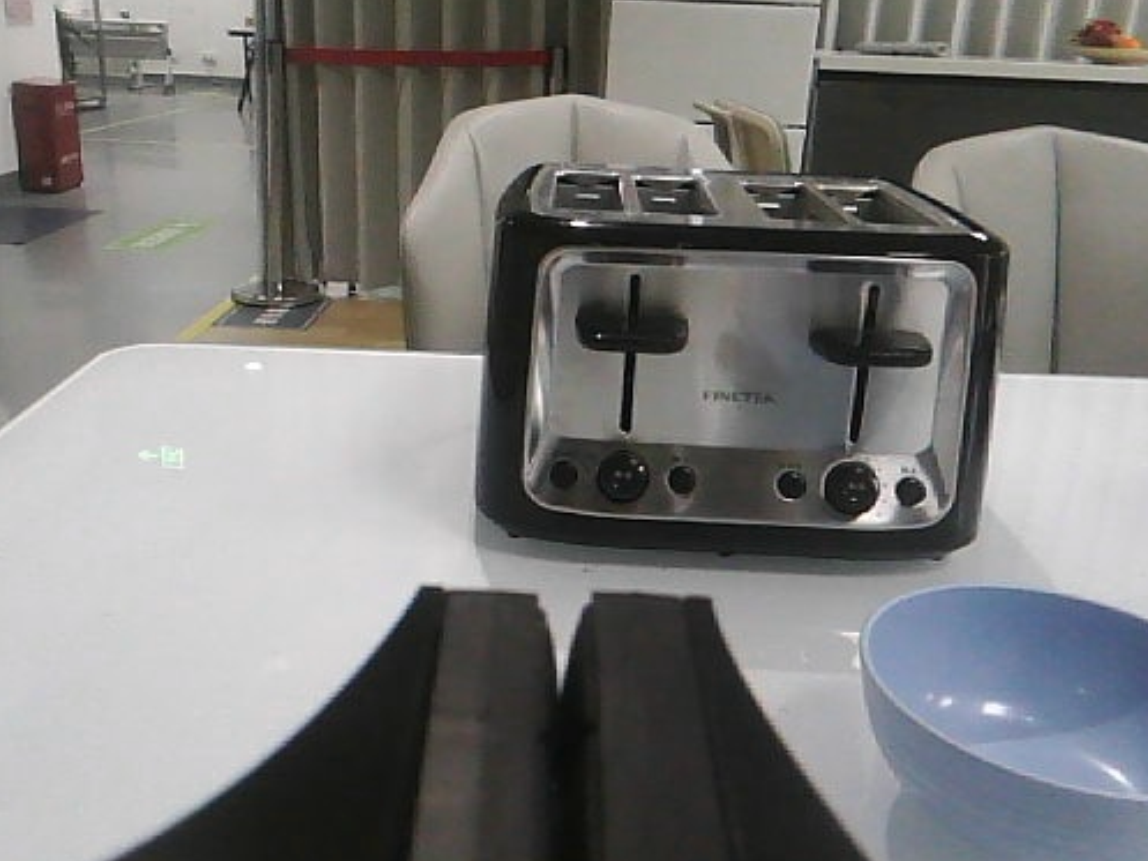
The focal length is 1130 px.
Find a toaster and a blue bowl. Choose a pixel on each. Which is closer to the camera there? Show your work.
Toaster: pixel (740, 361), depth ~ 56.2 cm
Blue bowl: pixel (1059, 725), depth ~ 45.0 cm
Compare the depths: 45.0 < 56.2
Closer to the camera: blue bowl
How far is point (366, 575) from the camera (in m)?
0.566
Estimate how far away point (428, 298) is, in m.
1.413
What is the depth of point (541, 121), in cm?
158.3
